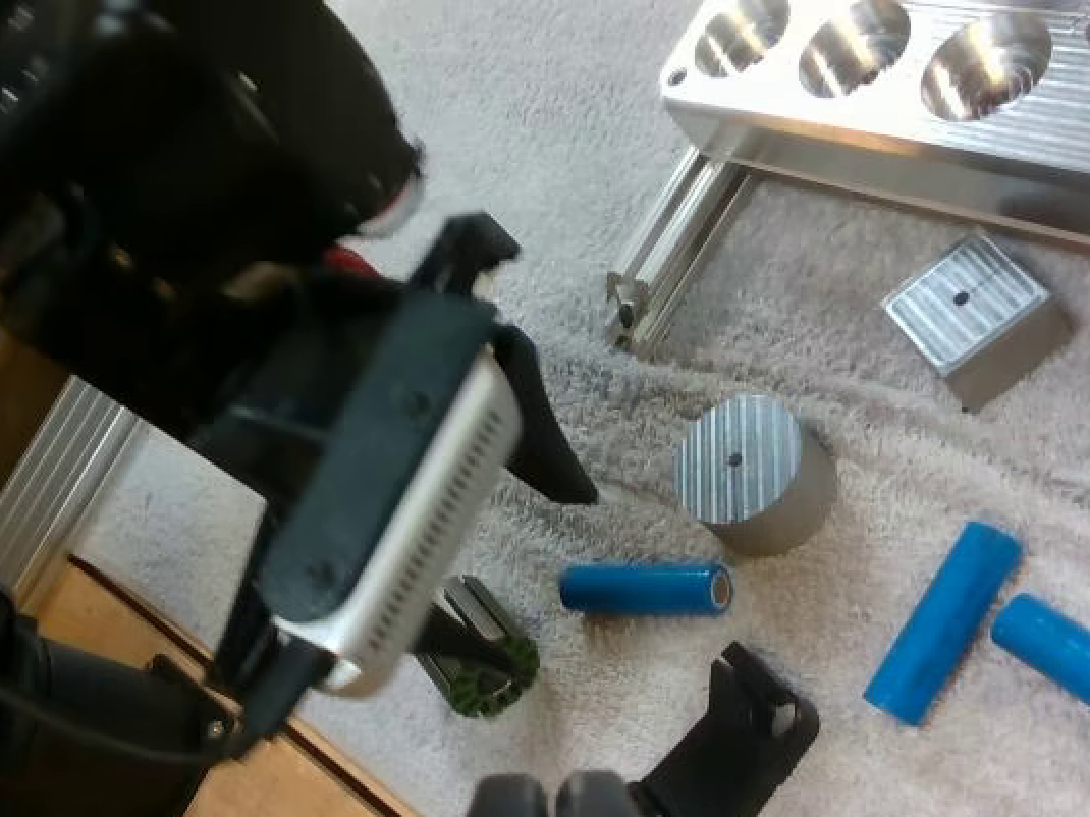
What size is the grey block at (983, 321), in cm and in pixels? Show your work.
Real size ≈ 4.6 cm
Edge pixels: (935, 263), (1026, 372)
Apparent size = sqrt((1026 - 935)^2 + (372 - 263)^2) = 142 px
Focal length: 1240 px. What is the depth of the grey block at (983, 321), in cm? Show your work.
Distance = focal length * real size / apparent size = 1240 * 4.6 / 142 = 40.2 cm
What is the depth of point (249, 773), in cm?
56.3
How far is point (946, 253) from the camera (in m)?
0.411
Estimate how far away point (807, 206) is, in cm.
49.3
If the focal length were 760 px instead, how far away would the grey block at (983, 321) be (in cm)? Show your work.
Distance = focal length * real size / apparent size = 760 * 4.6 / 142 = 24.6 cm
